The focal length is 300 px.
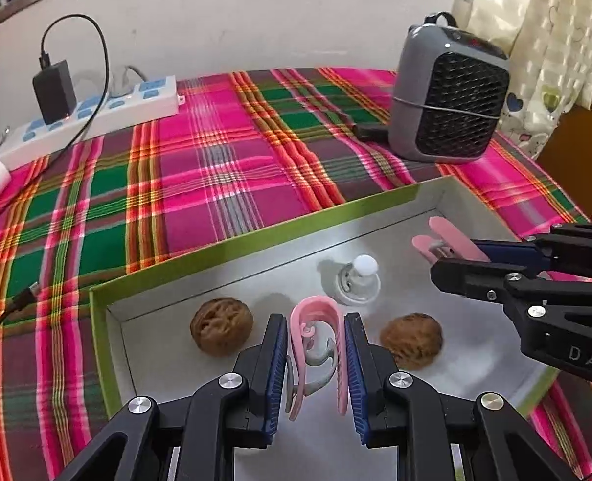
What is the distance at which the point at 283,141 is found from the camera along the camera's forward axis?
0.875 feet

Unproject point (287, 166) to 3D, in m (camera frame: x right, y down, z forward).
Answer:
(-0.007, -0.061, 0.242)

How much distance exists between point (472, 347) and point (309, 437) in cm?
10.7

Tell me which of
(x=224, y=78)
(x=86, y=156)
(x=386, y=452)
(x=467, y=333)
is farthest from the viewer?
(x=224, y=78)

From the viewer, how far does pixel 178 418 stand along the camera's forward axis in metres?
0.065

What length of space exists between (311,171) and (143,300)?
162mm

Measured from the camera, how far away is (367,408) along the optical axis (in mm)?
67

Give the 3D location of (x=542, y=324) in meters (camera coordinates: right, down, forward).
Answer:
(0.082, 0.028, 0.073)

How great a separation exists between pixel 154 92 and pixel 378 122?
0.258m

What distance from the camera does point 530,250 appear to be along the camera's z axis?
0.397ft

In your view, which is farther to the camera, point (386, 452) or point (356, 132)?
point (356, 132)

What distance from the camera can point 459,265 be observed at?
12.9 cm

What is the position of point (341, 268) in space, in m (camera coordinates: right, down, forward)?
(0.025, 0.015, 0.161)

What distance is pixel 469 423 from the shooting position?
57 millimetres

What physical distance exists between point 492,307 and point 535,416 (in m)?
0.082

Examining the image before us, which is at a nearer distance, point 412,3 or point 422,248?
point 422,248

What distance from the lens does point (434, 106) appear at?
212 millimetres

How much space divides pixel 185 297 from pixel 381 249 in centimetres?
12.4

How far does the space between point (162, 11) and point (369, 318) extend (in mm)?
493

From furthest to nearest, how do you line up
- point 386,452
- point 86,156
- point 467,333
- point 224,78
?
point 224,78 > point 86,156 > point 467,333 > point 386,452

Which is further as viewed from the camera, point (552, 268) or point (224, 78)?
point (224, 78)

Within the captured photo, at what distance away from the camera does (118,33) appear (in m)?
0.319

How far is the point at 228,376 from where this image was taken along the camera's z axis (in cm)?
7.8
